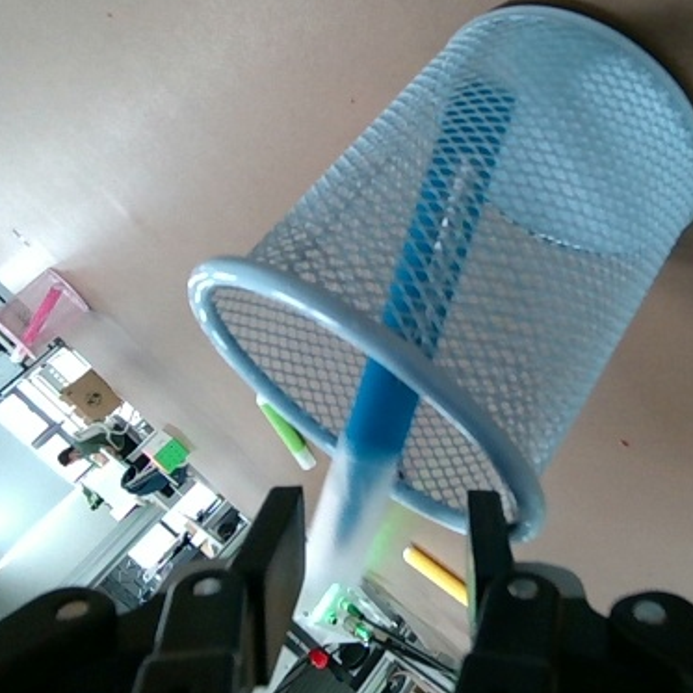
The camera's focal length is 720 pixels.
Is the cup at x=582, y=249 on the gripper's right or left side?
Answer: Right.
